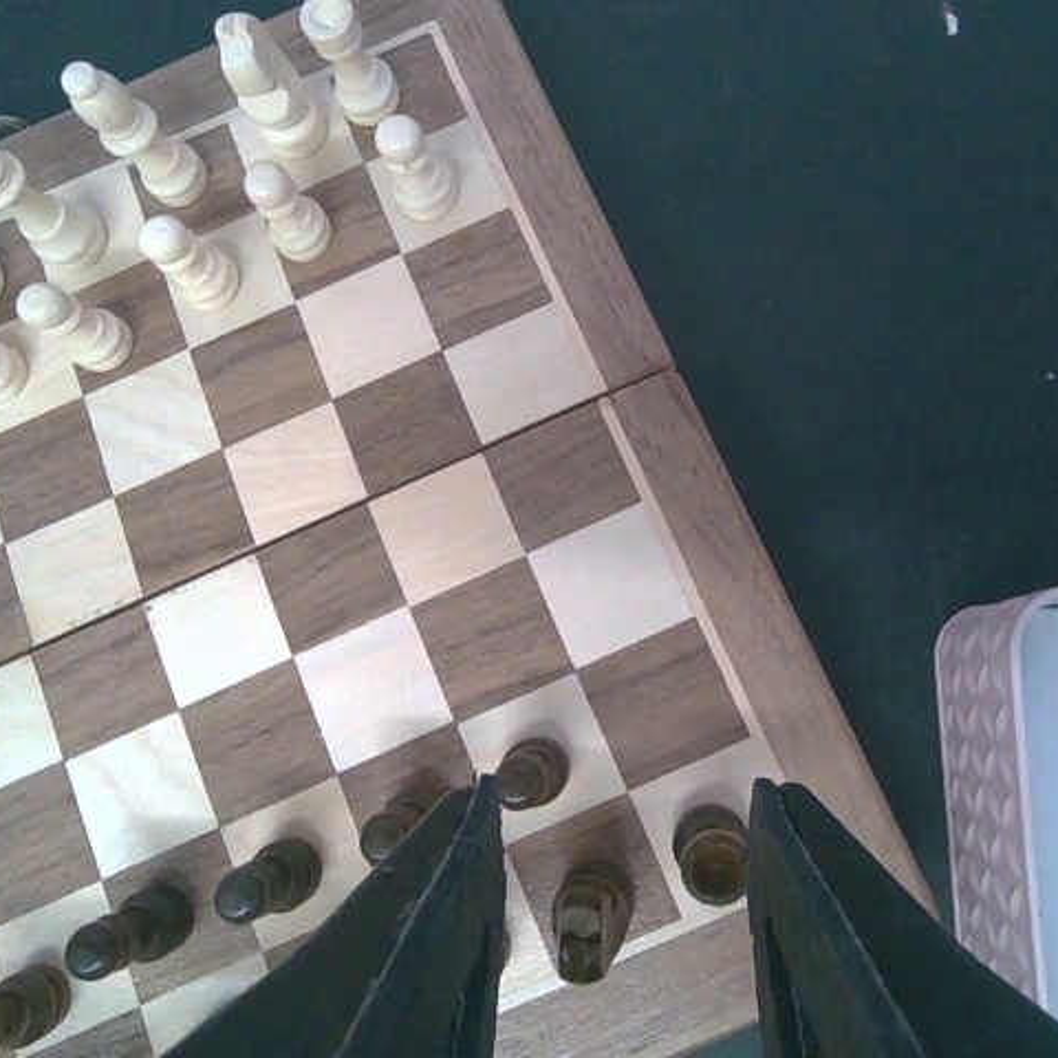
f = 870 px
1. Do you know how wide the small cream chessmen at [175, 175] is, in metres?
0.015 m
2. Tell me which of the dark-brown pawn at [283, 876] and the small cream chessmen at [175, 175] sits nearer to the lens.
the dark-brown pawn
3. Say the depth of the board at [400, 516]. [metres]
0.210 m
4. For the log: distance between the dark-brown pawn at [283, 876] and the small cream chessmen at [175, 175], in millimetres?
178 mm
